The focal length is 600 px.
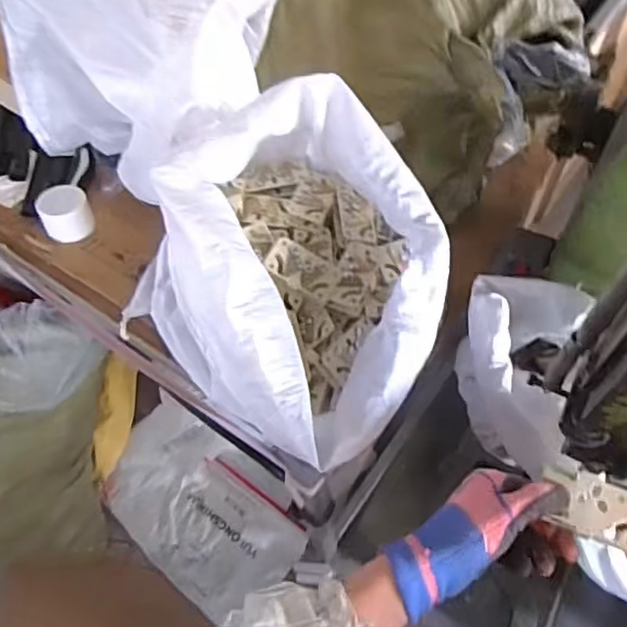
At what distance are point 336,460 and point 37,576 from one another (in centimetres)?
129.4

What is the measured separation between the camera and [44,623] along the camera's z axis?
153.6 centimetres

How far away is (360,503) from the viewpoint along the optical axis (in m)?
1.394

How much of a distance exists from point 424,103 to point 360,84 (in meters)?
0.085

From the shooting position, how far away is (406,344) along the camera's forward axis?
0.550 metres

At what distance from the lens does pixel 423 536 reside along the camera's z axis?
42.9 centimetres

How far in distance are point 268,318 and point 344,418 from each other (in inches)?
4.45

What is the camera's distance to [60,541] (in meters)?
1.350

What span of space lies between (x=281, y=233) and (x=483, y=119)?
31.0 centimetres

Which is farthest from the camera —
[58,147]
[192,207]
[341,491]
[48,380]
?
[341,491]

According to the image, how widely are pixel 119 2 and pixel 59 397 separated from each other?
0.781 metres

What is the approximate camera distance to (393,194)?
58.3 cm

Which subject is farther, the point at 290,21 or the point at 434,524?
the point at 290,21

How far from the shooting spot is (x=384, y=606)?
421mm

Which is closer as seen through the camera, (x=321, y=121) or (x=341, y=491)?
(x=321, y=121)

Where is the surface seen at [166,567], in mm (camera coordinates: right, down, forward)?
(-345, 600, 1454)

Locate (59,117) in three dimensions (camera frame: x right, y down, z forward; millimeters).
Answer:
(-355, -274, 850)

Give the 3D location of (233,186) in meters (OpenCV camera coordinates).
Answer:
(-0.092, -0.146, 0.691)

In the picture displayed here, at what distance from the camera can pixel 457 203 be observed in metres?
0.769

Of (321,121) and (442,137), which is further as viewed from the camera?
(442,137)

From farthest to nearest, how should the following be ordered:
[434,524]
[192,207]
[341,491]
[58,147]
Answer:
[341,491], [58,147], [192,207], [434,524]

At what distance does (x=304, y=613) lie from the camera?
1.358ft

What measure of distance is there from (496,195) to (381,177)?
13.90 inches
